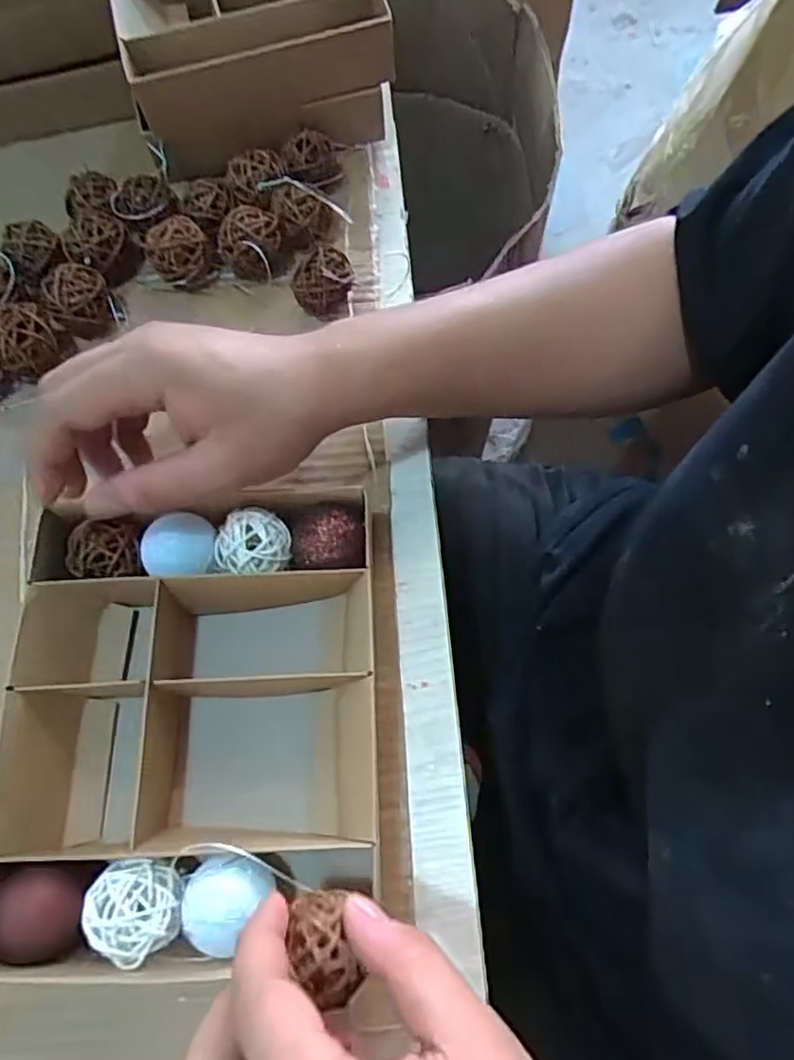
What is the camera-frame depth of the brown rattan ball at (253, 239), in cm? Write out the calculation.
Opposite edges: (250, 205), (250, 282)
True size across the line of sight ≈ 4.9 cm
Apparent size = 282 − 205 = 77 px
Focal length ≈ 660 px
Depth = focal length × true size ÷ apparent size = 660 × 4.9 ÷ 77 = 42.0 cm
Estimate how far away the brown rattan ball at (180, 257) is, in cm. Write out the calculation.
Opposite edges: (180, 214), (180, 289)
True size across the line of sight ≈ 4.7 cm
Apparent size = 289 − 214 = 75 px
Depth = focal length × true size ÷ apparent size = 660 × 4.7 ÷ 75 = 41.4 cm
